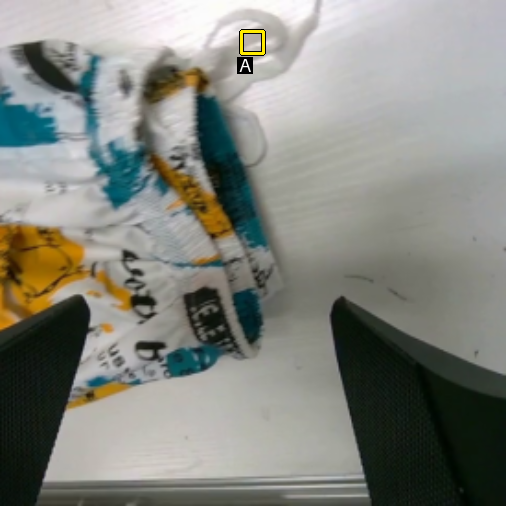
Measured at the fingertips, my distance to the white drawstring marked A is 126 millimetres.
